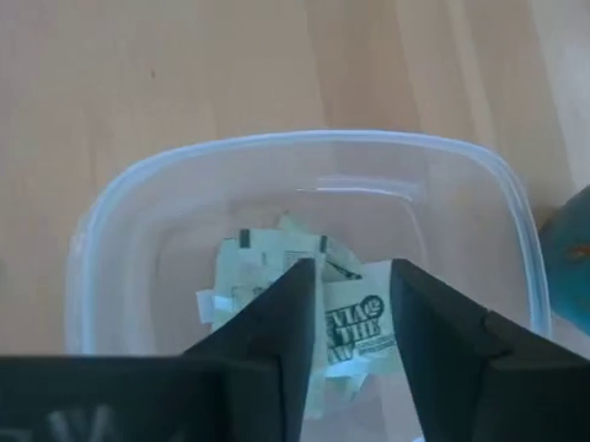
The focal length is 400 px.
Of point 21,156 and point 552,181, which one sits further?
point 552,181

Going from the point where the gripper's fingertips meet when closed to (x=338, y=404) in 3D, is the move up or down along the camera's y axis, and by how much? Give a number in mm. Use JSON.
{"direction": "down", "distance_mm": 50}

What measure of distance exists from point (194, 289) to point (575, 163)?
21.4 centimetres

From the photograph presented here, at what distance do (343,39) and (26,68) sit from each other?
0.417ft

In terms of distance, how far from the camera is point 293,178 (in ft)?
0.547

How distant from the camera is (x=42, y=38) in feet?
0.482

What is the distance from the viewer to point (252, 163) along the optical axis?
6.40 inches

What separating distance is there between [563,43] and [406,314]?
0.231 m

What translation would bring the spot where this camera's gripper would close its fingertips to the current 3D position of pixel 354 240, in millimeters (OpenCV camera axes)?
(10, -10, 62)

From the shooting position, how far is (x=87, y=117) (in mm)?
148

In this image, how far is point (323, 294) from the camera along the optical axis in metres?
0.142

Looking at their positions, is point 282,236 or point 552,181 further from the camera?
point 552,181

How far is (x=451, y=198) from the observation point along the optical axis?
0.189 meters

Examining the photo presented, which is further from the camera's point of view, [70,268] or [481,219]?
[481,219]

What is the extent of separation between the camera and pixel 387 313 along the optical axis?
14.5cm

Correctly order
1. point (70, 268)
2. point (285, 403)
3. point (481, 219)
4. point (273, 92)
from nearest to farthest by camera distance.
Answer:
1. point (285, 403)
2. point (70, 268)
3. point (273, 92)
4. point (481, 219)

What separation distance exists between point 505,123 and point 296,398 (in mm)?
191

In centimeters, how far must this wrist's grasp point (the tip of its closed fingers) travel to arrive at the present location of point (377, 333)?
4.3

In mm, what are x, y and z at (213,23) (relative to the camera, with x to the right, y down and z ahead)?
(-34, -82, 167)

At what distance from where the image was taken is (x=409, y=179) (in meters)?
0.183

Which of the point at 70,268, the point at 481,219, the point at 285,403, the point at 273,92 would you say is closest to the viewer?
the point at 285,403

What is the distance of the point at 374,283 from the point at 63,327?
107mm

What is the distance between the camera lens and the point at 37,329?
133 mm

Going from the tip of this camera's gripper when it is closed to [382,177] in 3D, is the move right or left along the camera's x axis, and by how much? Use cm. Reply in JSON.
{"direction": "right", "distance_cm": 2.4}

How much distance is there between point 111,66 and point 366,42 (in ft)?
0.367

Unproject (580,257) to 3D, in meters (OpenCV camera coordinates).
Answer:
(0.120, 0.015, 0.161)

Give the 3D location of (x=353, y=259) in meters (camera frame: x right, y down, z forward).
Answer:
(0.023, 0.015, 0.153)
